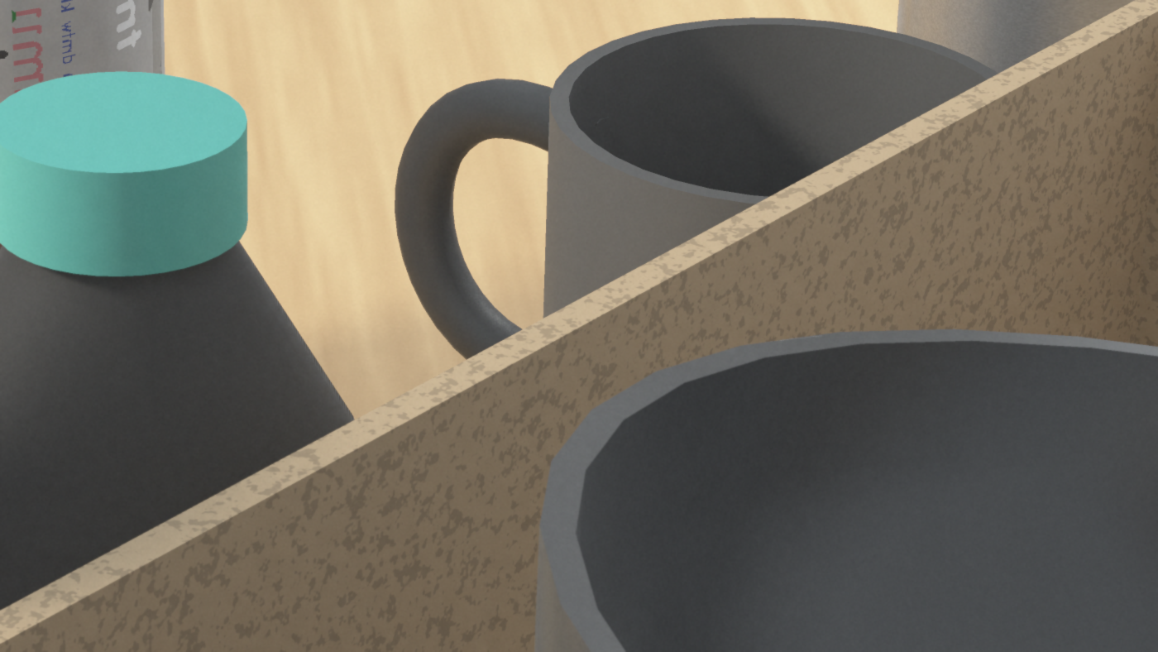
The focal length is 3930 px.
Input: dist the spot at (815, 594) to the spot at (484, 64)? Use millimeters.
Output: about 466 mm
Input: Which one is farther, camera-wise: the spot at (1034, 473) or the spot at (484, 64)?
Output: the spot at (484, 64)
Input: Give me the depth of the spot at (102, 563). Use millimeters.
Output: about 401 mm
